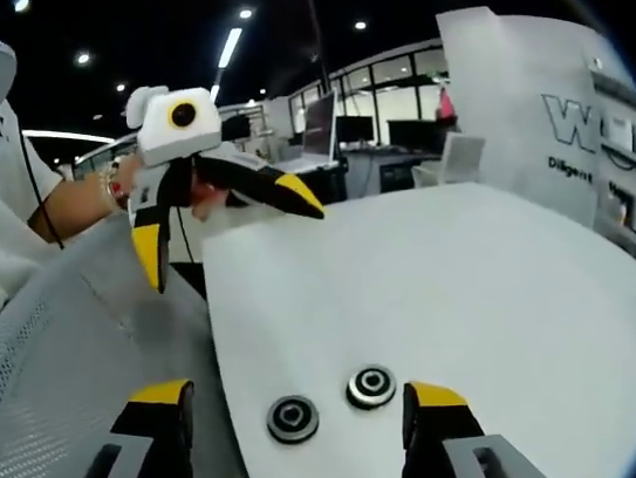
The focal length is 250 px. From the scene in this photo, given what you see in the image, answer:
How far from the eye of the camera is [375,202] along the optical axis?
0.724 metres

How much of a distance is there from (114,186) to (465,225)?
672 millimetres

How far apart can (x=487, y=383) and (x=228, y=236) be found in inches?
23.16

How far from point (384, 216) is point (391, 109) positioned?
353.8 centimetres

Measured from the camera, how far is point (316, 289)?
348mm

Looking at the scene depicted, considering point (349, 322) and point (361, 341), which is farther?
point (349, 322)

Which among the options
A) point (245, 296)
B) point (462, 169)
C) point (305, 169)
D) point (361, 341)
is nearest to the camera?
point (361, 341)

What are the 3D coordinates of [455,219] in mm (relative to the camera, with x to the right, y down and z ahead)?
(352, -56, 566)

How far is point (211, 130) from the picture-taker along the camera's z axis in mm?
195

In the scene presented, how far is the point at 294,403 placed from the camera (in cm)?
17.0

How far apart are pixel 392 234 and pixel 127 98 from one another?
15.949ft

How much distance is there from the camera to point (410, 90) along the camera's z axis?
2923 millimetres

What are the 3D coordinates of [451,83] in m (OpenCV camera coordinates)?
(1.306, -1.522, 1.790)

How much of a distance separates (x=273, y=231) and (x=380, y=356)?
0.408 m

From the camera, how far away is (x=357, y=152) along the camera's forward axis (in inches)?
86.99

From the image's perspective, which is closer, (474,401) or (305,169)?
(474,401)

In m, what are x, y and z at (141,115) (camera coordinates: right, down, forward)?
(-0.154, -0.117, 0.160)

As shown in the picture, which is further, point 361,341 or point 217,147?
point 361,341

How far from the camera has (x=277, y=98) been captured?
15.237 ft

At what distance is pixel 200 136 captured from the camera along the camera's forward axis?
19.1cm

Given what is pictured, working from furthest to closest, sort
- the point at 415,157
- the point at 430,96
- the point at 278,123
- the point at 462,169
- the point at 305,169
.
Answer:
the point at 278,123 > the point at 430,96 > the point at 415,157 > the point at 462,169 > the point at 305,169

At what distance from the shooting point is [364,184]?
221.0cm

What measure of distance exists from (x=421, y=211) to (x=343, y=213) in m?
0.214
